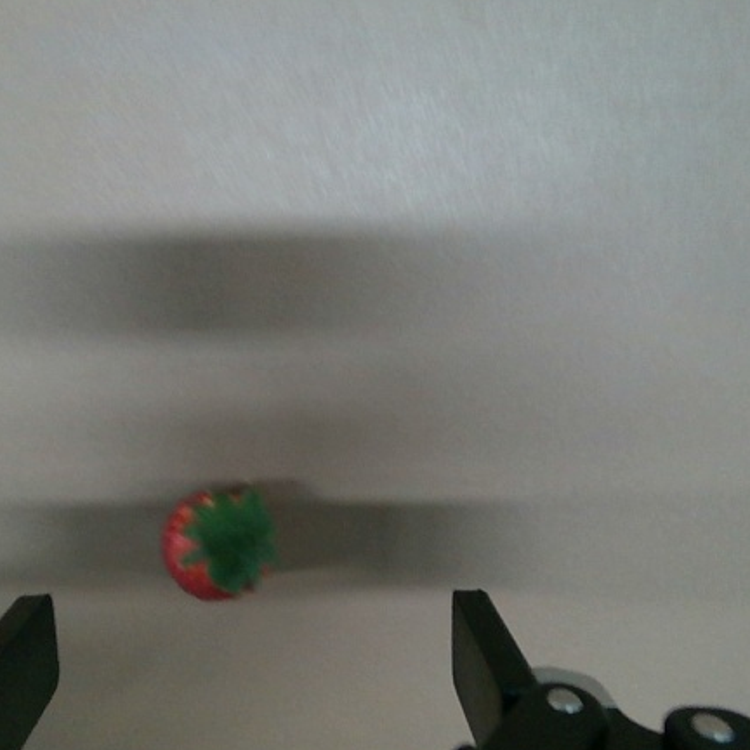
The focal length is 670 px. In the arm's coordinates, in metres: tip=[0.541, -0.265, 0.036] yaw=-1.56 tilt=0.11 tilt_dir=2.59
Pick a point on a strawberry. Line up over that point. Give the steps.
Strawberry: at (216, 542)
Going straight down, the gripper lands at: (267, 540)
Error right in the picture: about -0.014 m
Error up in the picture: about 0.003 m
Picture right, in the arm's axes = (cos(yaw), sin(yaw)) = (cos(-1.56), sin(-1.56)) = (0.011, -1.000)
Picture up, in the arm's axes = (-sin(yaw), cos(yaw)) = (1.000, 0.011)
Move = error right * picture right + error up * picture up = -0.014 * (0.011, -1.000) + 0.003 * (1.000, 0.011) = (0.003, 0.014) m
Goal = tip + move = (0.541, -0.265) + (0.003, 0.014) = (0.544, -0.251) m
Distance to move = sqrt(0.003^2 + 0.014^2) = 0.014 m
Already lined up (within 0.02 m)? 0.014 < 0.02, so yes
